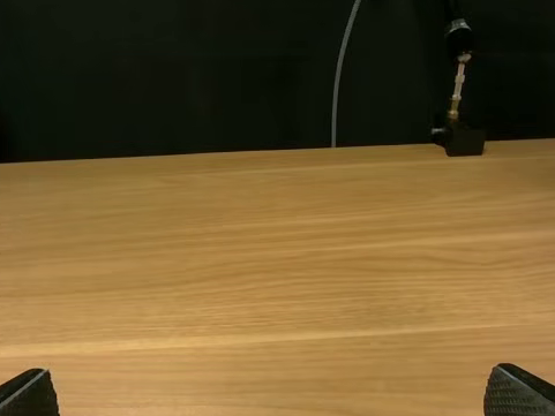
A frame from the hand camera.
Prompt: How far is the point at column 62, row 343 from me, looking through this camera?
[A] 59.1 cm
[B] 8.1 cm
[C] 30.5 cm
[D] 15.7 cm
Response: C

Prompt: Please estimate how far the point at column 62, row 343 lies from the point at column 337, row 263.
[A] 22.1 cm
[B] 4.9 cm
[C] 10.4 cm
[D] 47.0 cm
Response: A

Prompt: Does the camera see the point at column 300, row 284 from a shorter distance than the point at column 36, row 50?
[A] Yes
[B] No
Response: A

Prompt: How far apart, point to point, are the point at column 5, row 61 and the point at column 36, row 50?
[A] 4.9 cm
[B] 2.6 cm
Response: A

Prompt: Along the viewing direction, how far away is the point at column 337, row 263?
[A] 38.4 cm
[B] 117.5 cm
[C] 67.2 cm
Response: A

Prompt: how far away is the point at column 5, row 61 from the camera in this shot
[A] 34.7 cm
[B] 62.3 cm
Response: B

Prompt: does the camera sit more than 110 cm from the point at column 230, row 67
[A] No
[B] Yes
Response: A

